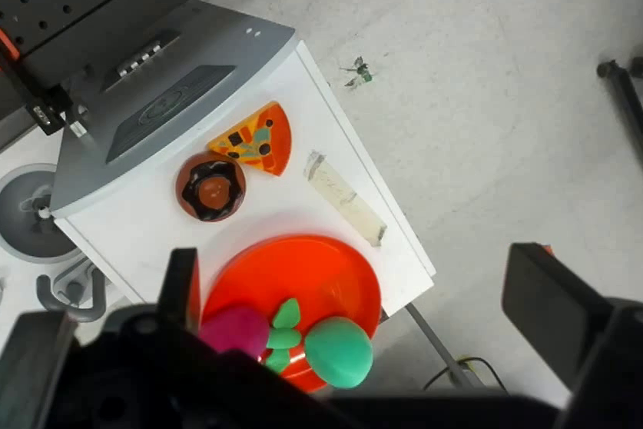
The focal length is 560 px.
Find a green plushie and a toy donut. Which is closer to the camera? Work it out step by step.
Green plushie: pixel (338, 353), depth ~ 53.2 cm
Toy donut: pixel (211, 187), depth ~ 46.7 cm
Depths: 46.7 < 53.2
Closer to the camera: toy donut
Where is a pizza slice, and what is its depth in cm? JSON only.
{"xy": [257, 138], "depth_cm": 47.1}
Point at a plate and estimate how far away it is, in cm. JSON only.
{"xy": [299, 261], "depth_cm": 54.0}
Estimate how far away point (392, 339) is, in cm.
171.0
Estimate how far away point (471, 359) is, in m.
1.827
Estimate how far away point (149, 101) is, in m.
0.552
